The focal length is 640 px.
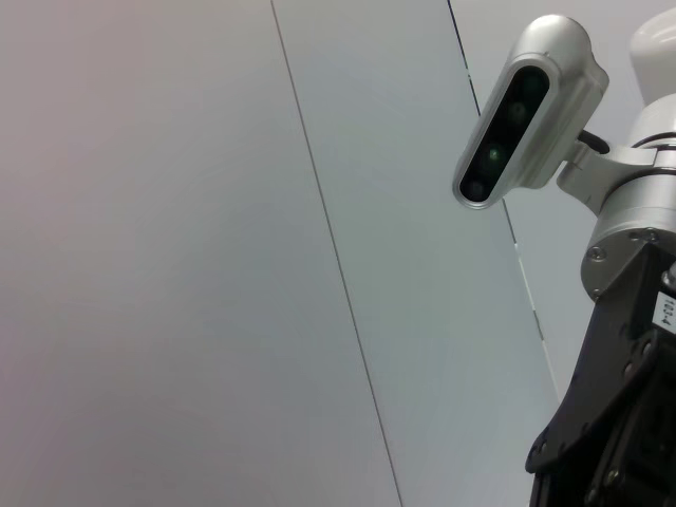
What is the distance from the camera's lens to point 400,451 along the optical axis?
668mm

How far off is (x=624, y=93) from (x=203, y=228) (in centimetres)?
54.2

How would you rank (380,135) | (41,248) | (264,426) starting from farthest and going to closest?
1. (380,135)
2. (264,426)
3. (41,248)

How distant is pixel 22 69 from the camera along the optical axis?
453 mm

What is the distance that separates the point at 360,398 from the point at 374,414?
0.025 m

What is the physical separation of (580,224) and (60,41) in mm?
681

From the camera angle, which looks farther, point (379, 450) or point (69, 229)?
point (379, 450)

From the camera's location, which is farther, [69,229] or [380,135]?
[380,135]

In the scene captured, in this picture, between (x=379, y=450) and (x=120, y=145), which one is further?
(x=379, y=450)

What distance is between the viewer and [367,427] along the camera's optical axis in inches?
24.98

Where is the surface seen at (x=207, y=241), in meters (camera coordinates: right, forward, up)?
(-0.103, 0.537, 0.012)

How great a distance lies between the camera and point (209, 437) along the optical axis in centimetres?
50.5

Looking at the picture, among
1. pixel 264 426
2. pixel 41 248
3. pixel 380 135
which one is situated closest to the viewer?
pixel 41 248

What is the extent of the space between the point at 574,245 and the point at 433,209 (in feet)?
0.771

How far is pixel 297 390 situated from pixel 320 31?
0.377 m

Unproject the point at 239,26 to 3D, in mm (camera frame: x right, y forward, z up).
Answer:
(-86, 609, 216)

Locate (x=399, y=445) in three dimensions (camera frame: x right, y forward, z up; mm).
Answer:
(71, 669, -196)

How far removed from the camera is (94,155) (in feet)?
1.572

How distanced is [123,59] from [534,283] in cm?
64.8

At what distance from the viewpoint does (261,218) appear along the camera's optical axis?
1.916ft

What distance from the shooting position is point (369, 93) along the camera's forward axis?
731 millimetres

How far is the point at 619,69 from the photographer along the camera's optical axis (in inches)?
30.38

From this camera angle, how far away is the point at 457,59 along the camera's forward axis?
0.879 metres
